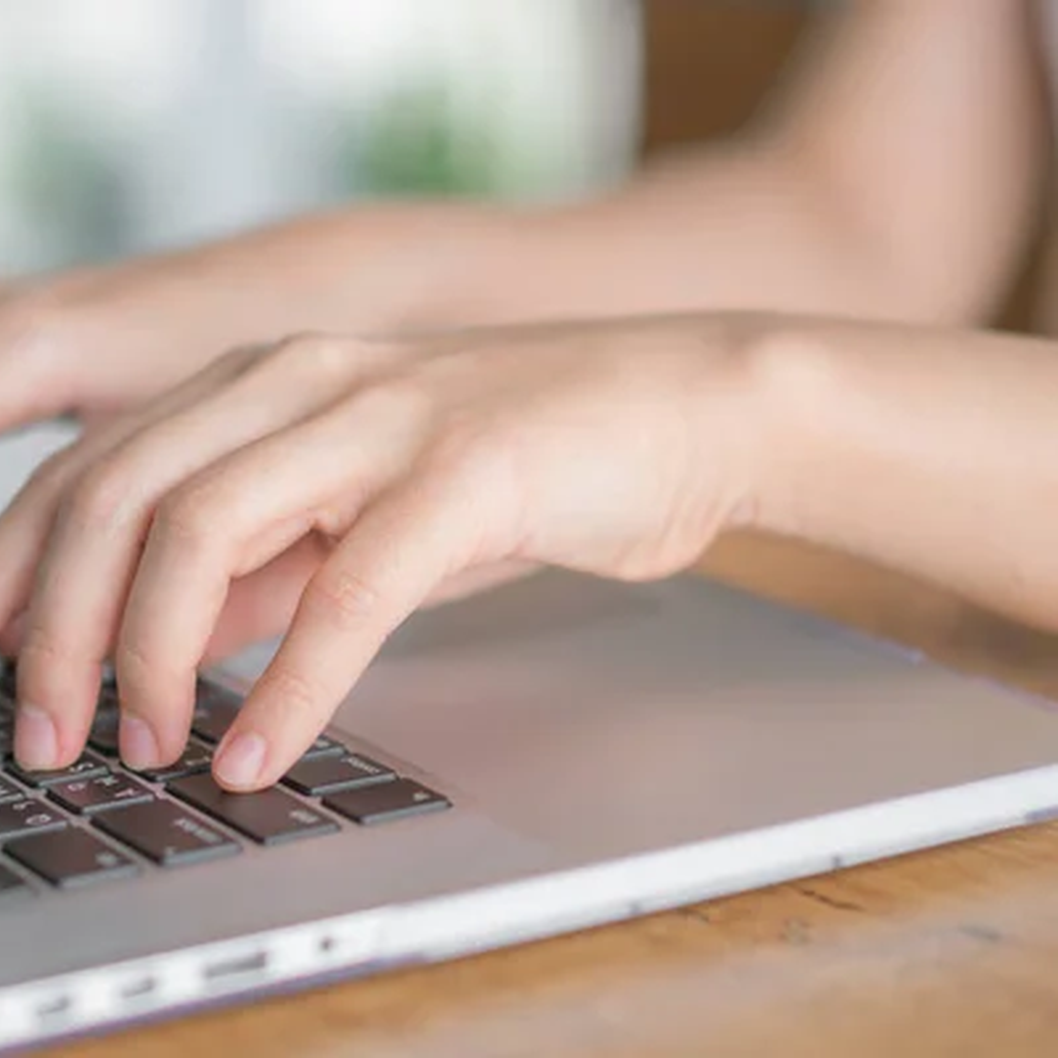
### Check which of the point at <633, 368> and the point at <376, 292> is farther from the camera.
The point at <376, 292>.

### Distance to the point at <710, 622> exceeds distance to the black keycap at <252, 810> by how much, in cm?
Around 11.3 cm.

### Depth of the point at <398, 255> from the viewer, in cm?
Around 83.4 cm.

